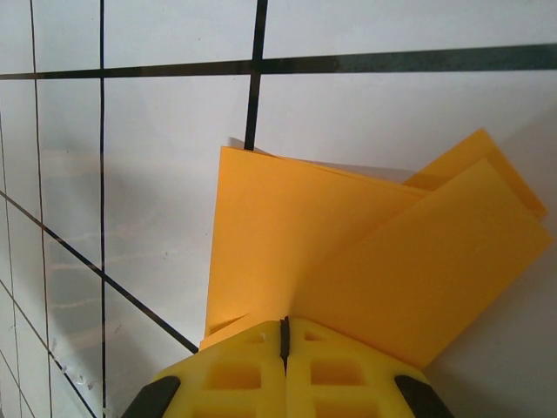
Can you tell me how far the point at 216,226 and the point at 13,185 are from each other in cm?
26.6

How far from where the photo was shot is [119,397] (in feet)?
0.599

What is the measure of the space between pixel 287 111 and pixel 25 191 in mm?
261

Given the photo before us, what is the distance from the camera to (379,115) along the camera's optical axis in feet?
0.240

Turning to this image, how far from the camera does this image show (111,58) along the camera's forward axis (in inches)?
5.85

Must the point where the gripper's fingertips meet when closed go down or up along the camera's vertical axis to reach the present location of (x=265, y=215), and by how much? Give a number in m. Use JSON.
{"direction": "up", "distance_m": 0.034}

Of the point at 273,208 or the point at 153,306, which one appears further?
the point at 153,306

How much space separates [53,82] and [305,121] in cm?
18.6

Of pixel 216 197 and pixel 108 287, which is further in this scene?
pixel 108 287

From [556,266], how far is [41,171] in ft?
0.893

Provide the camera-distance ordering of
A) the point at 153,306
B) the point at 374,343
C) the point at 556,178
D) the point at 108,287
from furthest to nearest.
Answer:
the point at 108,287 > the point at 153,306 > the point at 374,343 > the point at 556,178

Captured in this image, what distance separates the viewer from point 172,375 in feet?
0.211

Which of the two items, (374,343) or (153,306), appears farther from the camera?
(153,306)

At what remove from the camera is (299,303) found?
91mm

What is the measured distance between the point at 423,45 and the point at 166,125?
9.2 cm

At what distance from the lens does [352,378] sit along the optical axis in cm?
7.1

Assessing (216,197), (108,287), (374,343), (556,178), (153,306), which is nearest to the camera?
(556,178)

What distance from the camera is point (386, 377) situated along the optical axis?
62mm

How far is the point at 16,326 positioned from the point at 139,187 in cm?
29.4

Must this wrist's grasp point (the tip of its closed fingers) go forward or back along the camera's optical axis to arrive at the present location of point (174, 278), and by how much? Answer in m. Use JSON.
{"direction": "forward", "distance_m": 0.041}

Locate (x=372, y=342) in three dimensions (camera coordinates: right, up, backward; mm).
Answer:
(21, -30, -78)

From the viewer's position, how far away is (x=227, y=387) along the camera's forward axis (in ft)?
0.238

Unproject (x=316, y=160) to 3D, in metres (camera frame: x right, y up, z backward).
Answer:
(0.009, 0.013, -0.085)

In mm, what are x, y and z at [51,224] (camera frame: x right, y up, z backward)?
(-151, -8, -227)

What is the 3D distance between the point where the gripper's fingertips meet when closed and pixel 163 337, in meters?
0.075

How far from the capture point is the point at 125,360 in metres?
0.173

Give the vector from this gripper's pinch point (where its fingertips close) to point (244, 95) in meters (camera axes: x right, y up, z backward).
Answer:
(-0.012, 0.068, -0.006)
